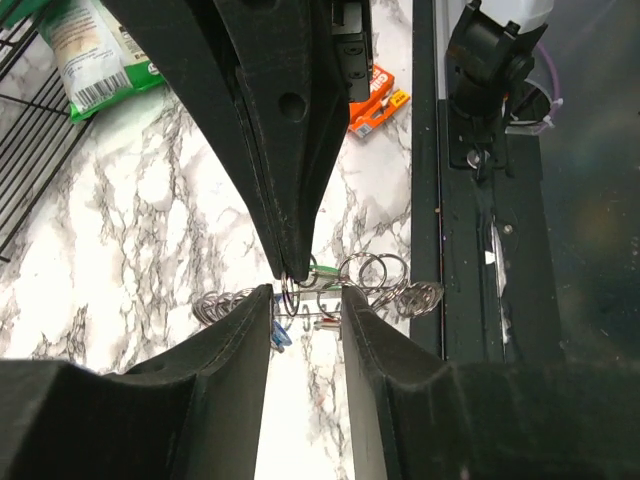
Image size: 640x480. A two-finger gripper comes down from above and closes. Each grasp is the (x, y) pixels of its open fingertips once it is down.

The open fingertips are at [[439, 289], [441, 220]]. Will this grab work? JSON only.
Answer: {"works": false, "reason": "finger_hits_object"}

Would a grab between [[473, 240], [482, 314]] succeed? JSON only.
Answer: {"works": false, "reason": "misses"}

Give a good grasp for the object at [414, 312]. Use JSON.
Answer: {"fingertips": [[403, 275], [405, 337]]}

